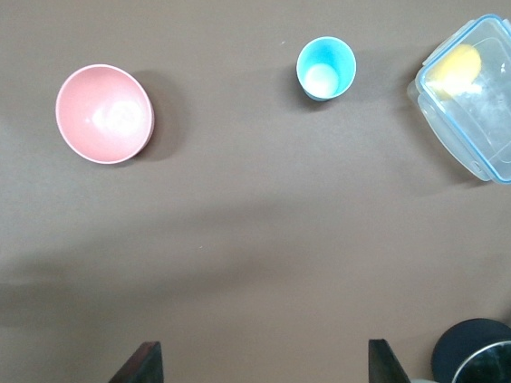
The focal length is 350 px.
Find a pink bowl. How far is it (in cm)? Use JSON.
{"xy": [103, 107], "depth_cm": 52.0}
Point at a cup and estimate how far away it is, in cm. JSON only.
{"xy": [327, 63], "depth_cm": 51.5}
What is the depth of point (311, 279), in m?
0.578
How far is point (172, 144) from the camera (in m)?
0.543
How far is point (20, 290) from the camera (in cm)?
58.6
